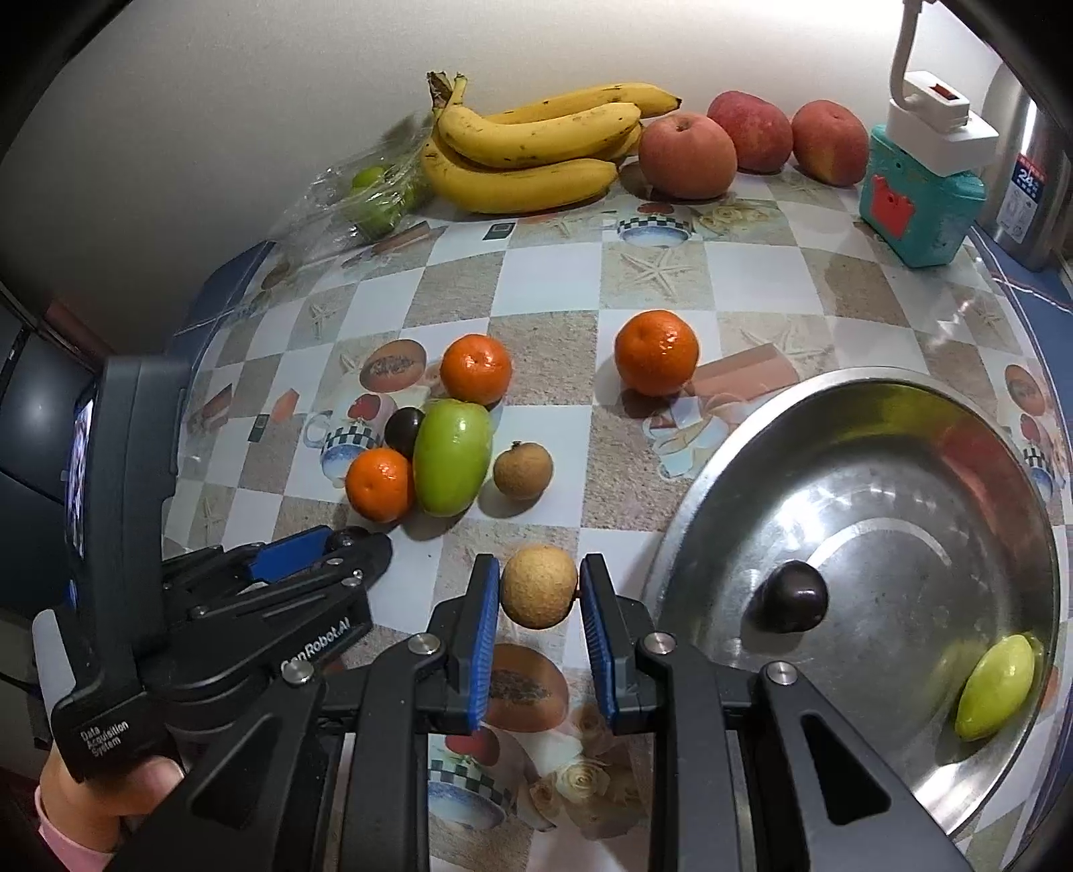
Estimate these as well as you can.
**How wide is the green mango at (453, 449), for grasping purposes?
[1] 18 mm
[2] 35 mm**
2

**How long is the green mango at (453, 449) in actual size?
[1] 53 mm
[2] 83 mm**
1

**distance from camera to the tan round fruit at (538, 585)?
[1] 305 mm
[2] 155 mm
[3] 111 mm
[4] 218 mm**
3

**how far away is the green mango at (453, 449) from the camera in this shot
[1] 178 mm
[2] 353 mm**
1

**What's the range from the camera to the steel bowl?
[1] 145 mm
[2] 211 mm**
1

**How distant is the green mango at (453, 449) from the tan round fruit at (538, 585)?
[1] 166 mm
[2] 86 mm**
2

